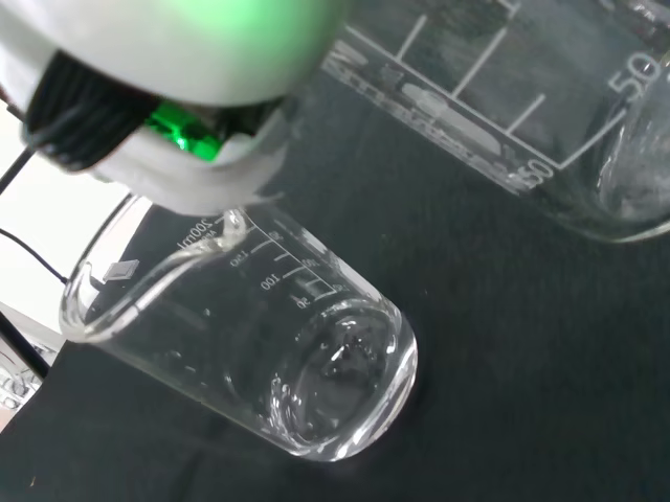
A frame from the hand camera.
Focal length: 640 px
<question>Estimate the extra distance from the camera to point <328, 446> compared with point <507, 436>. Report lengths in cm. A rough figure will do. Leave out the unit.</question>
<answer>3</answer>
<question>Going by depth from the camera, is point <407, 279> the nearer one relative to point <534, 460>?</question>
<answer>no</answer>
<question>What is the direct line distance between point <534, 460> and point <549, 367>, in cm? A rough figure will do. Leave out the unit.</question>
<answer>3</answer>
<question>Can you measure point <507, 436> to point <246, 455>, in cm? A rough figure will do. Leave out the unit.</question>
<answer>11</answer>
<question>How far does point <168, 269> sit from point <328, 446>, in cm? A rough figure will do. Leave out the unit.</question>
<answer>9</answer>
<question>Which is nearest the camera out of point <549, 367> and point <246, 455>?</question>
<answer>point <549, 367></answer>
